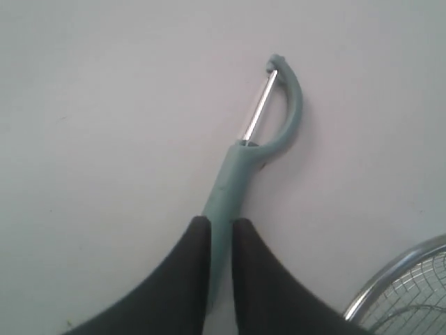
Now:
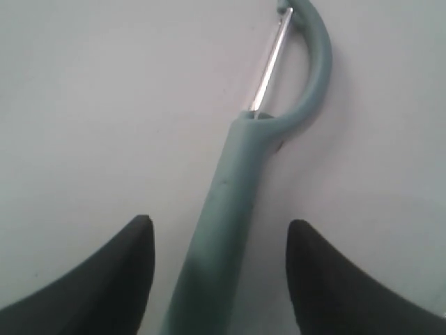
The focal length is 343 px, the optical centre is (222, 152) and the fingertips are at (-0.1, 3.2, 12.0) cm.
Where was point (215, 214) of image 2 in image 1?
[214, 210]
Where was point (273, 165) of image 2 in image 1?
[257, 180]
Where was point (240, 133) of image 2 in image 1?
[235, 154]
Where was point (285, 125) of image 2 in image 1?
[268, 150]
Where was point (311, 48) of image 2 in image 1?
[289, 98]
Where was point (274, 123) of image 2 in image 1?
[260, 148]
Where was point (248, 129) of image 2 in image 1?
[241, 152]
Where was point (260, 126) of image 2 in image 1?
[250, 151]
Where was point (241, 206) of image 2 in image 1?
[233, 206]
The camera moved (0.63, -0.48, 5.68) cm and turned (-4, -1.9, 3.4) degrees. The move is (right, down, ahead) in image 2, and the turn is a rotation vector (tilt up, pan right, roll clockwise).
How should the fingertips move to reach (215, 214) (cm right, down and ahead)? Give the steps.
Match in image 1: (214, 210)
Lens distortion: small
Corrected for the turn = (214, 210) rotated by (4, 1.9, -3.4) degrees = (228, 186)
Disparity in y = 186 - 214 = -28 px
Pixels from centre = 186 - 152 = 34 px
Depth = (focal length × move down - pixels from centre × move ahead) / disparity = (343 × (-0.48) - 34 × 5.68) / (-28) = (-164.64 - 193.12) / (-28) = -357.76 / (-28) = 12.8 cm
Right of the camera = (x - centre x) × depth / focal length = (215 - 222) × 12.8 / 343 = -0.3 cm
Down from the camera = (y - centre y) × depth / focal length = (214 - 152) × 12.8 / 343 = 2.3 cm
Offset = (right, down, depth) - fingertips = (-0.3, 2.3, 12.8) - (-0.1, 3.2, 12.0) = (-0.2, -0.9, 0.8) cm
Between the fingers? maybe
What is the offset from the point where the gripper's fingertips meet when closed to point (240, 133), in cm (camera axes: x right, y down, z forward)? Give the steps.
Match in image 1: (235, 154)
Lens distortion: small
Corrected for the turn = (235, 154) rotated by (4, 1.9, -3.4) degrees = (246, 129)
Disparity in x = 246 - 240 = 6 px, too small to triangulate
Depth ≈ 13.9 cm
Right of the camera = (x - centre x) × depth / focal length = (240 - 222) × 13.9 / 343 = 0.7 cm
Down from the camera = (y - centre y) × depth / focal length = (133 - 152) × 13.9 / 343 = -0.8 cm
Offset = (right, down, depth) - fingertips = (0.7, -0.8, 13.9) - (-0.1, 3.2, 12.0) = (0.8, -4.0, 1.9) cm
Between the fingers? no
